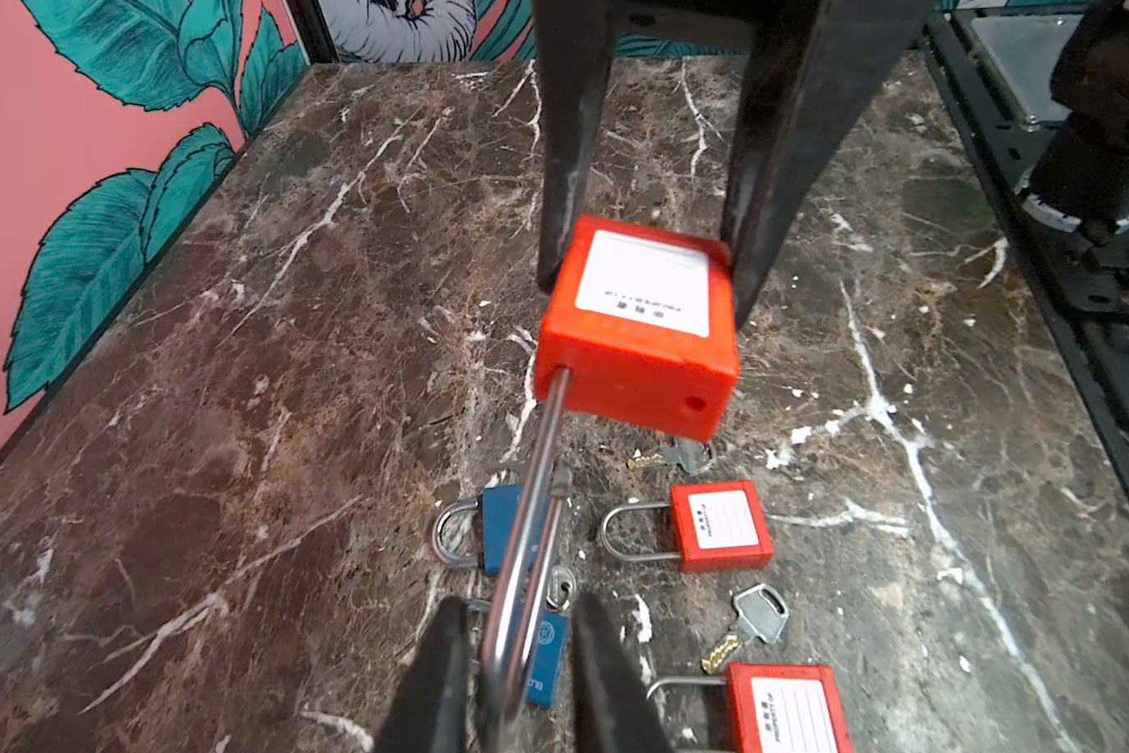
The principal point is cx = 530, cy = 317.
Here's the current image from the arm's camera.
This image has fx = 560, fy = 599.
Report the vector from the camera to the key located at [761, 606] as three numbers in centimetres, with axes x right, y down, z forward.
[12.6, 14.5, 28.6]
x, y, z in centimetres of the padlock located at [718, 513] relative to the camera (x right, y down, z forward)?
[10.8, 10.5, 29.9]
